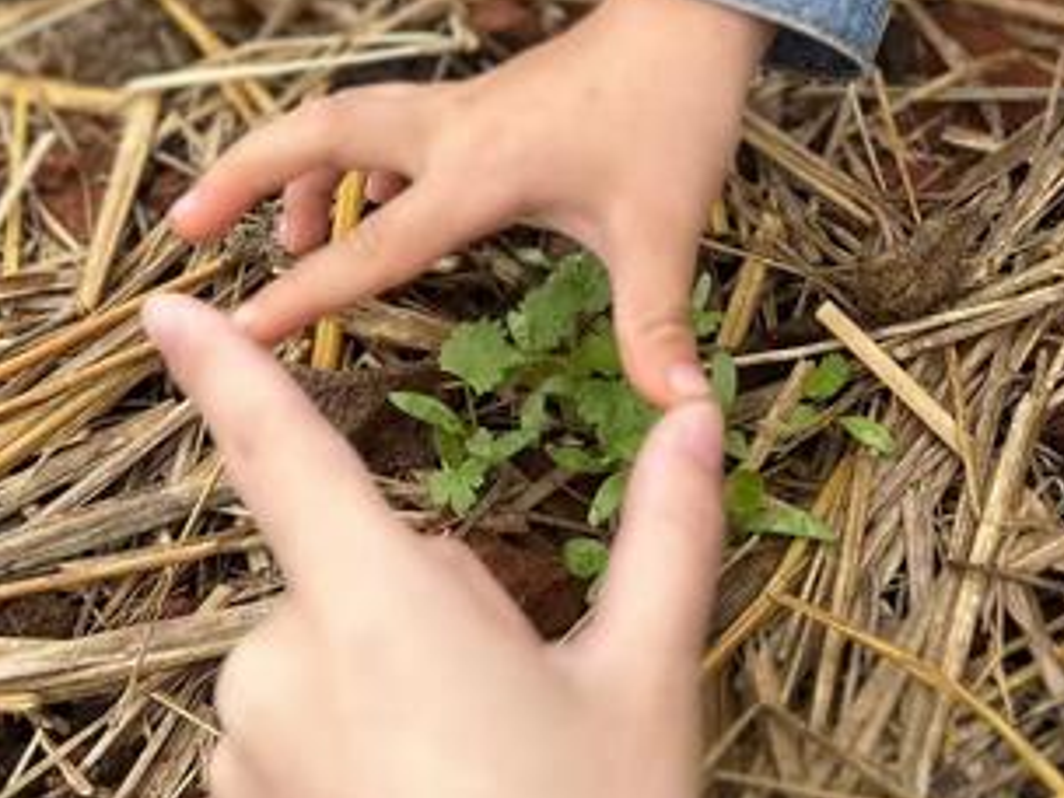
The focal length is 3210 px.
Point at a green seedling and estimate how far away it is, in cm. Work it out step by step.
Pixel: (593, 411)
Edge pixels: (397, 393), (890, 449)
Apparent span = sqrt((890 - 397)**2 + (449 - 393)**2) = 496 px
Real span ~ 12.3 cm
Depth = focal length * real span / apparent span = 3210 * 12.3 / 496 = 79.6 cm
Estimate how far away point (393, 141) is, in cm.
73.5
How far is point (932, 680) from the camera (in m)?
0.743
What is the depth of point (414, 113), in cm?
73.5
